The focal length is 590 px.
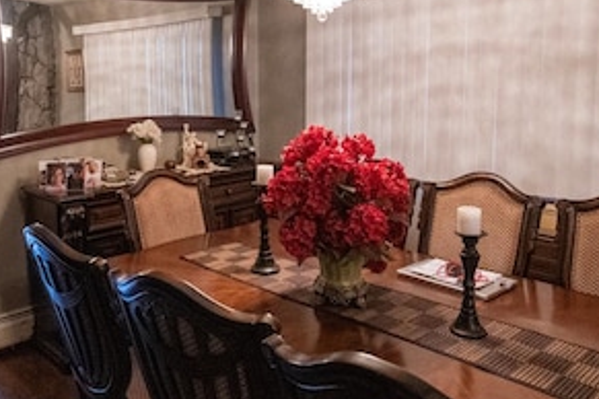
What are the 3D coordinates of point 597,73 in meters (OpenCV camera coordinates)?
(1.41, -0.62, 2.95)

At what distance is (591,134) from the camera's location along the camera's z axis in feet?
9.87

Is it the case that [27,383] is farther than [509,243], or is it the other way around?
[27,383]

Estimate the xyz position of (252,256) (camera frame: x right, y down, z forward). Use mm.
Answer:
(-208, 224, 2431)

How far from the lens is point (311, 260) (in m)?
2.39

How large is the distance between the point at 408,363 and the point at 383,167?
0.58m

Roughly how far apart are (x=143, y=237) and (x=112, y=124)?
1313mm

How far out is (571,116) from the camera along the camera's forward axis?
10.0 feet

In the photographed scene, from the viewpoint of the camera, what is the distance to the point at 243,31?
13.8ft

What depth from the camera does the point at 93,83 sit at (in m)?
3.47

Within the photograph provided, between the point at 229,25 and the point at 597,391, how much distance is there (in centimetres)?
342

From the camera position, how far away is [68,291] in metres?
1.67

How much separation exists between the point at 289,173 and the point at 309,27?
247 centimetres

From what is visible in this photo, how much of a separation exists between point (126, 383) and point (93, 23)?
8.03ft

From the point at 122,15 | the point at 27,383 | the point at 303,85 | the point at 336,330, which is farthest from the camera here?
the point at 303,85

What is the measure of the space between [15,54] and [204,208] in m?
1.41

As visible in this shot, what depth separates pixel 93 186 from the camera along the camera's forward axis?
125 inches

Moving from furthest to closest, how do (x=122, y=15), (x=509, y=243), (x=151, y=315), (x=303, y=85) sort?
(x=303, y=85)
(x=122, y=15)
(x=509, y=243)
(x=151, y=315)

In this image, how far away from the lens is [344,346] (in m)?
1.65

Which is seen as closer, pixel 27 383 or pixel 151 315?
pixel 151 315

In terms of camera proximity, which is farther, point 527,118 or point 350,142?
point 527,118

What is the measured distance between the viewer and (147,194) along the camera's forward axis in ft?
8.63

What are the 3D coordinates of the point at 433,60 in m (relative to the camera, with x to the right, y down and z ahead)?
(0.76, -0.82, 3.46)
